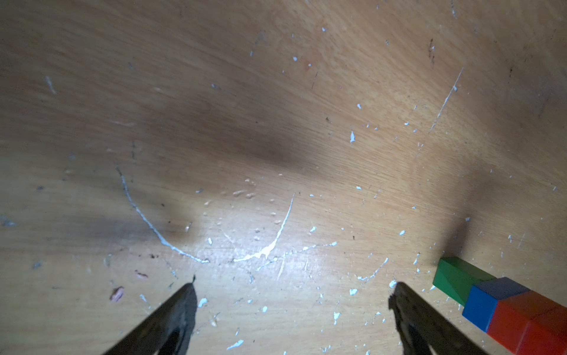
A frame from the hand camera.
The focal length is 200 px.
the blue brick at (487, 302) horizontal side vs hand = right
the blue brick at (487, 302) ahead of fingertips along the approach axis = 48 mm
in-hand camera vertical offset from the gripper axis to the blue brick at (487, 302) = 82 mm down
